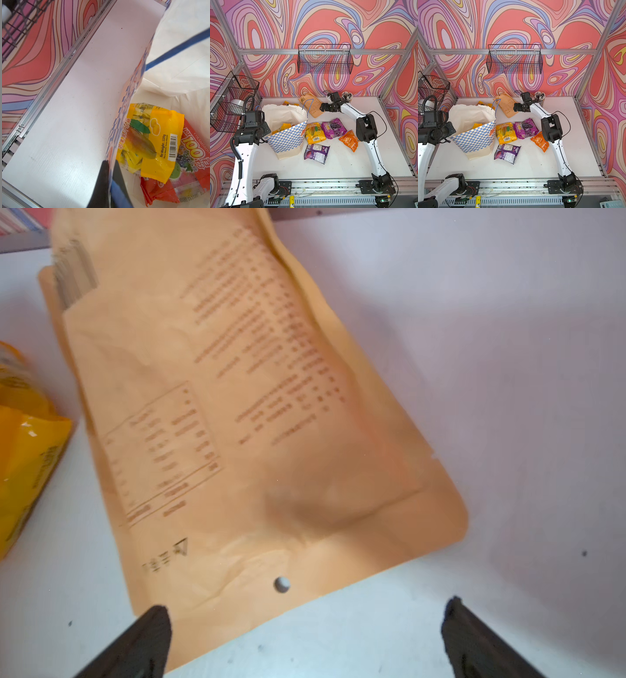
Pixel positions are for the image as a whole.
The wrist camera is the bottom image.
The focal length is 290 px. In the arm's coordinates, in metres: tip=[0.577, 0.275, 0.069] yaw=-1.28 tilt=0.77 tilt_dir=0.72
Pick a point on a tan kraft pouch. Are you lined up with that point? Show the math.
Tan kraft pouch: at (244, 396)
Where the gripper would land, going straight down: (334, 591)
Gap right in the image: about -0.037 m
Gap up in the image: about 0.086 m
Image right, in the arm's axes = (cos(yaw), sin(yaw)) = (cos(-1.28), sin(-1.28)) = (0.287, -0.958)
Image up, in the arm's axes = (-sin(yaw), cos(yaw)) = (0.958, 0.287)
Move = gap right * image right + gap up * image up = -0.037 * (0.287, -0.958) + 0.086 * (0.958, 0.287) = (0.072, 0.060) m
Target = tip + move = (0.577, 0.275) + (0.072, 0.060) = (0.649, 0.335) m
Length of the move = sqrt(0.072^2 + 0.060^2) = 0.094 m
Lined up (within 0.02 m)? 0.094 >= 0.02, so no
